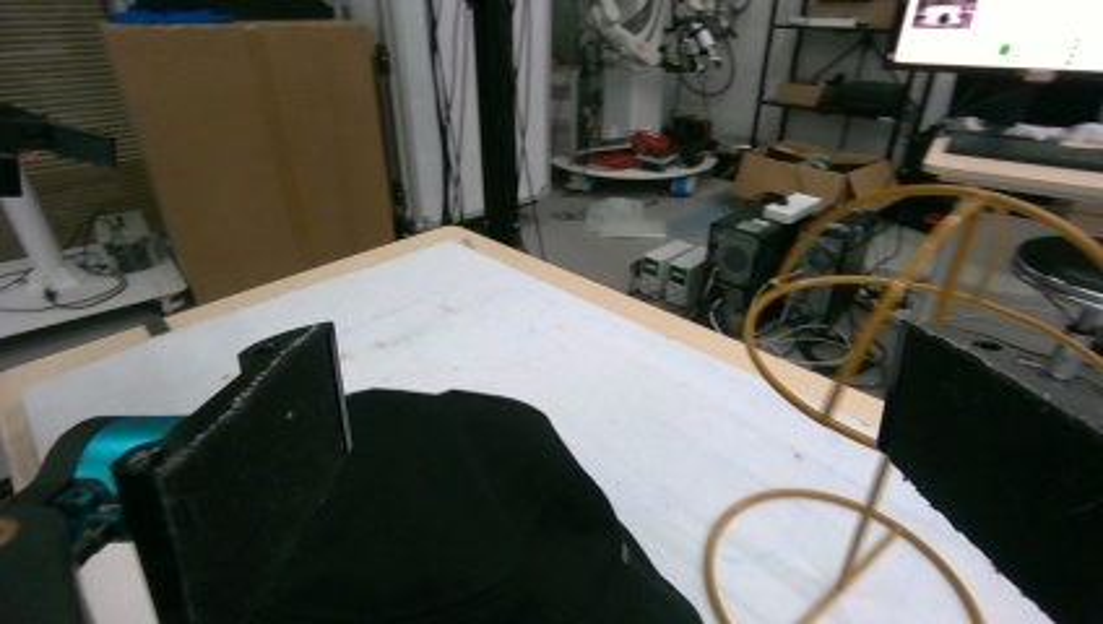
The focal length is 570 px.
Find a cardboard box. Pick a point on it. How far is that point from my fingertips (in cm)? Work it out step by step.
Where the fingertips would meet: pixel (596, 344), depth ≈ 11.2 cm
Cardboard box: pixel (245, 94), depth ≈ 173.1 cm
Forward = object depth − fingertip depth = 173.1 − 11.2 = 161.9 cm
Right of the fingertips ≈ -95.1 cm
Down from the fingertips ≈ -67.4 cm
Distance = √(forward² + right² + down²) = √(161.9² + (-95.1)² + (-67.4)²) = 199.5 cm
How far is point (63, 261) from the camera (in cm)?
200.0
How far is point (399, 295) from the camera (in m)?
0.70
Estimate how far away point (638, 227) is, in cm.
271.0
